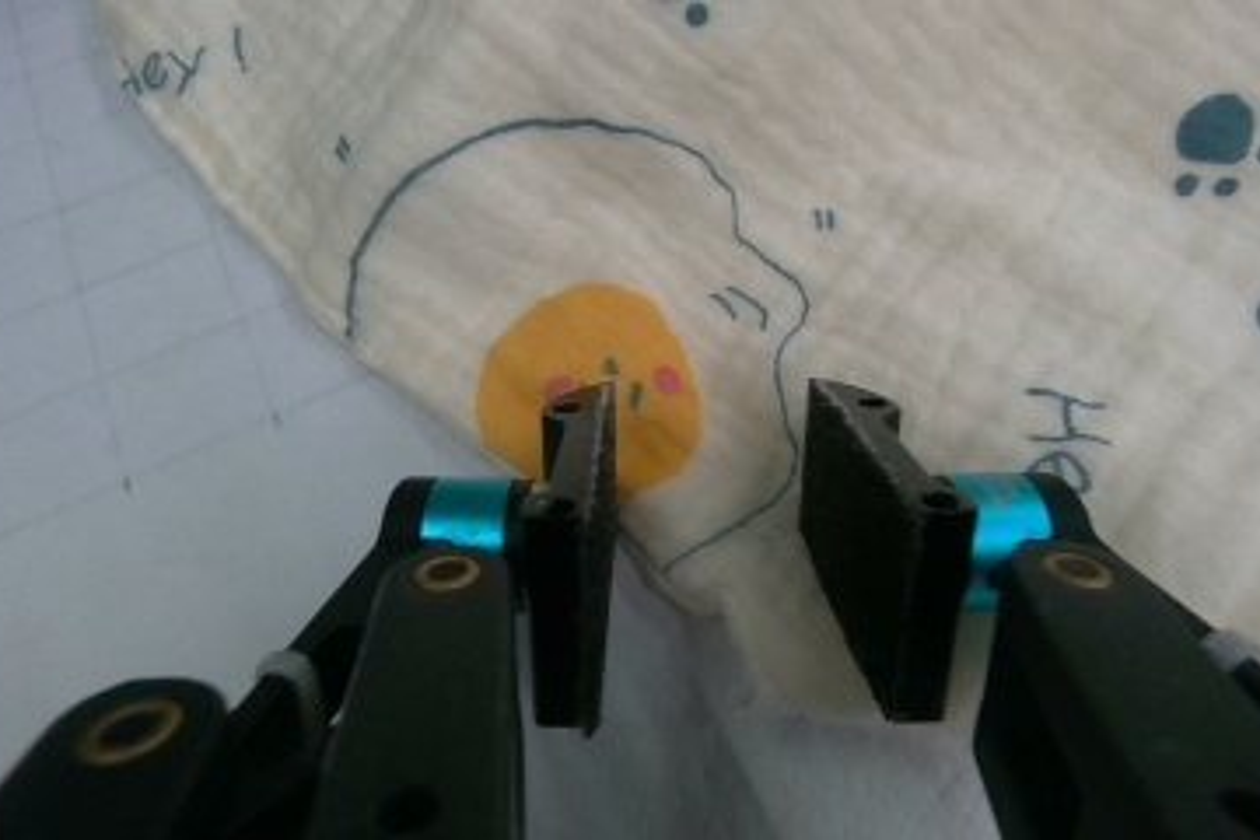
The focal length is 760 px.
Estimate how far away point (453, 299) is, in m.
0.119
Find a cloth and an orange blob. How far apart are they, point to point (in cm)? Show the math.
Cloth: pixel (1006, 211), depth ≈ 10.8 cm
Orange blob: pixel (593, 337), depth ≈ 10.1 cm
Difference across the image ≈ 6.1 cm
Depth difference = 10.8 − 10.1 = 0.7 cm
Total distance = √(difference across the image² + depth difference²) = √(6.1² + 0.7²) = 6.1 cm
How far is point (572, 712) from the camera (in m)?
0.073
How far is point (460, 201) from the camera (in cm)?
12.1
